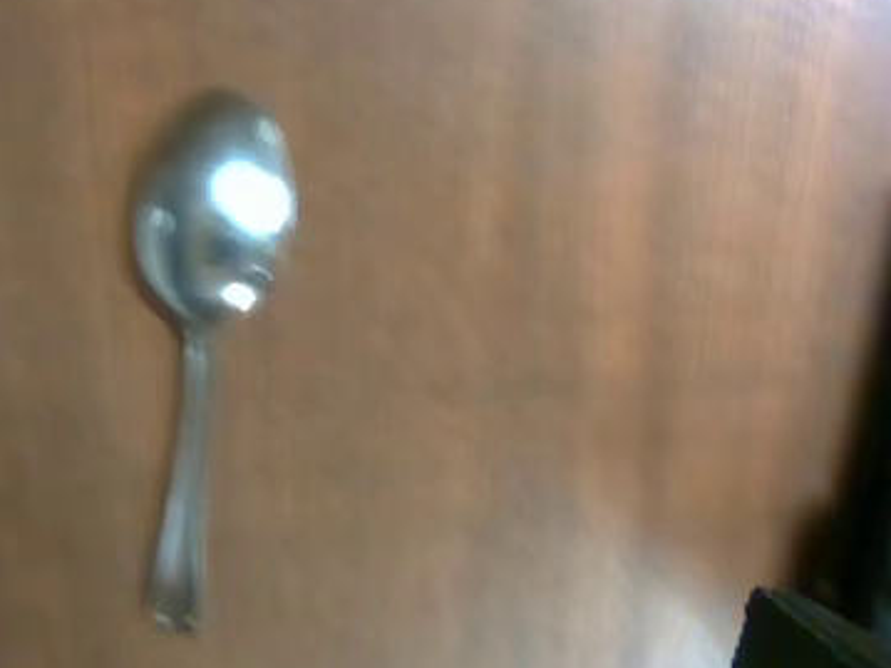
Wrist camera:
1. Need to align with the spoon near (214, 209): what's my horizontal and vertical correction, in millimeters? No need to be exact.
41 mm to the left, then 3 mm up
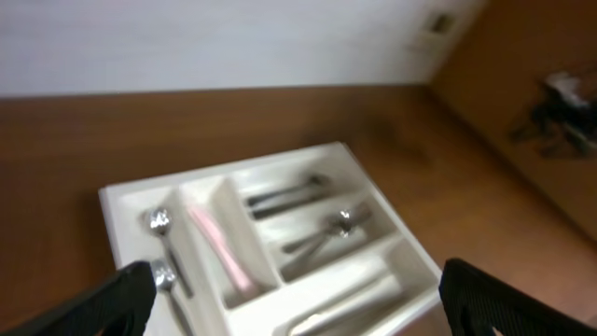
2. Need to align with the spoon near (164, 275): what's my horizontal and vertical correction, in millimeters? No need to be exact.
174 mm to the left, then 223 mm down
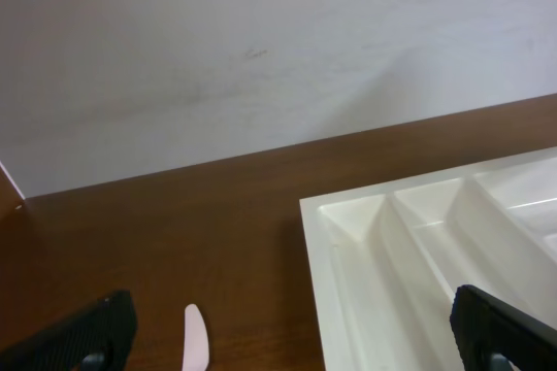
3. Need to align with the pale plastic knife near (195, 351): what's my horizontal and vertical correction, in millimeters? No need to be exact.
85 mm to the left, then 177 mm down
